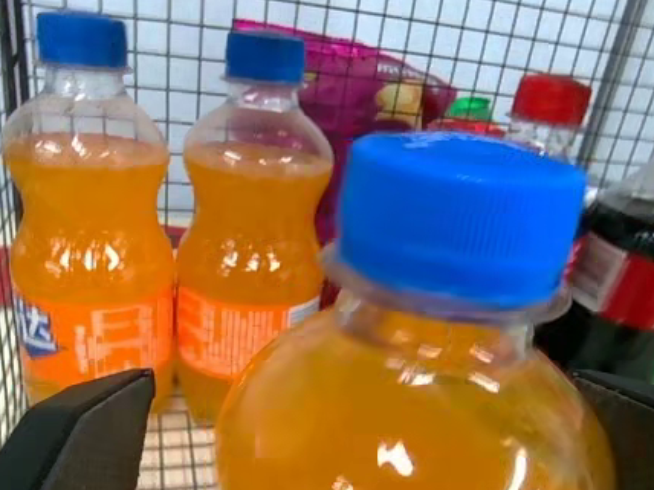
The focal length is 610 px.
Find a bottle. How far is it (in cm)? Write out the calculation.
Pixel: (84, 153)
Edges: (23, 214), (154, 207)
Size in the image = √((154 - 23)² + (214 - 207)²) = 131 px
Physical size ≈ 5.1 cm
Distance from the camera = focal length × physical size / size in the image = 610 × 5.1 / 131 = 23.7 cm
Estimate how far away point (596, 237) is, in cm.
27.0
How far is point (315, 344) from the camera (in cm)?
8.5
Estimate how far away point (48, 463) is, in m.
0.07
